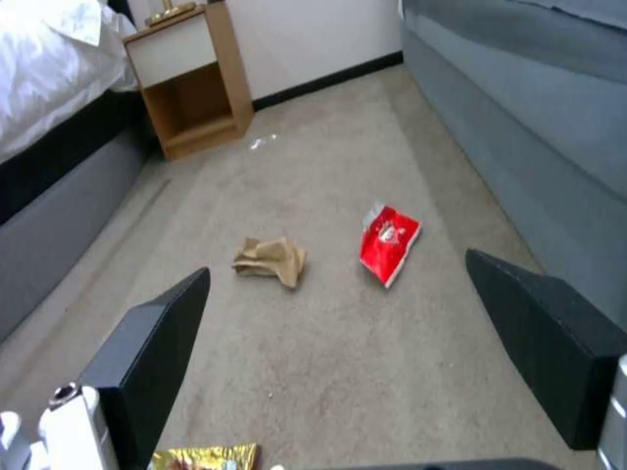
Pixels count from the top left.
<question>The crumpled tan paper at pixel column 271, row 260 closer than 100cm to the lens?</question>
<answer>yep</answer>
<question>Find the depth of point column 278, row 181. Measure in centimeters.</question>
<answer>Roughly 107.1cm from the viewpoint.</answer>
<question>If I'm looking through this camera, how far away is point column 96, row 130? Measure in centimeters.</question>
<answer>Maybe 127.0cm.</answer>
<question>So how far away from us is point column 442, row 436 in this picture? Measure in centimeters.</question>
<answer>The camera is 40.0cm from point column 442, row 436.</answer>
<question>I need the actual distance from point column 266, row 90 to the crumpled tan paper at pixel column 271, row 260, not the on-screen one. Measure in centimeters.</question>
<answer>About 123.7cm.</answer>
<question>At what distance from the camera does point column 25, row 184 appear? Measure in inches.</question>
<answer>It's 37.6in away.</answer>
